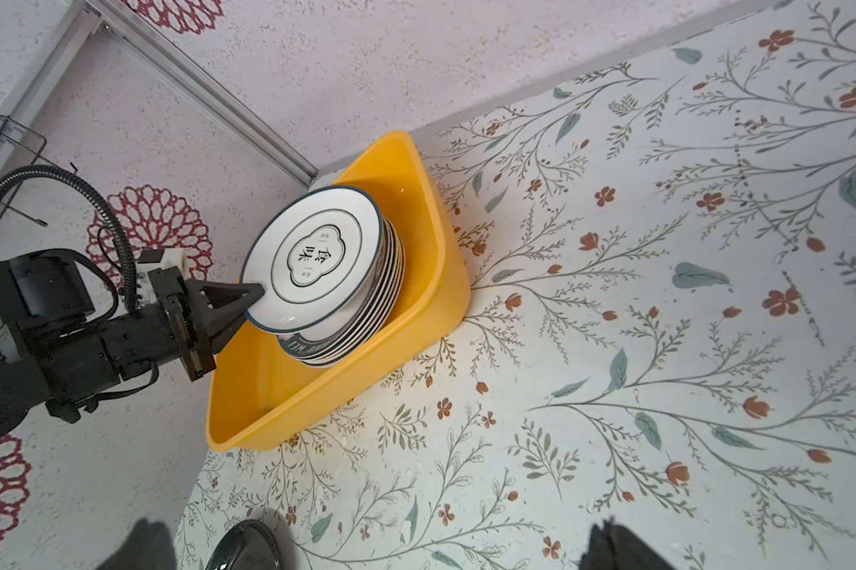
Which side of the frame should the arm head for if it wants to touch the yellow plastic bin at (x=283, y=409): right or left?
Left.
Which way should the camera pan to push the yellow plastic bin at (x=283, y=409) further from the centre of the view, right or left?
Right.
